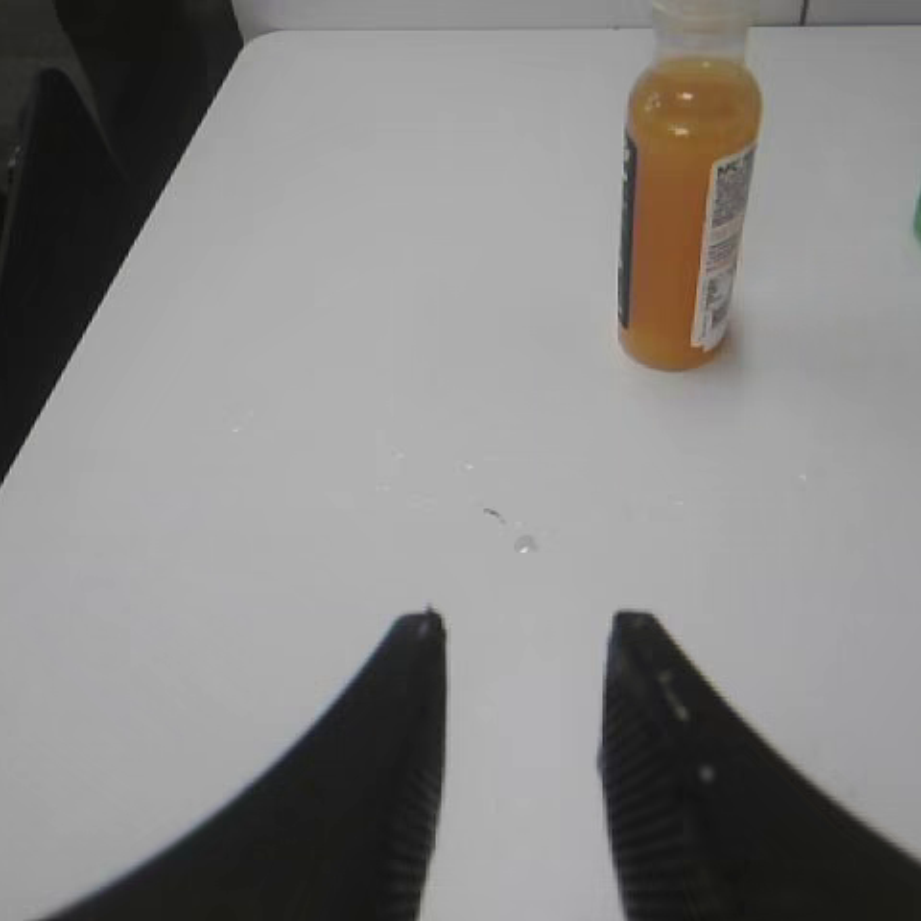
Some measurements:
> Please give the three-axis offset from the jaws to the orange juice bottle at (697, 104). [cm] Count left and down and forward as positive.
(-6.6, -6.4, +26.1)
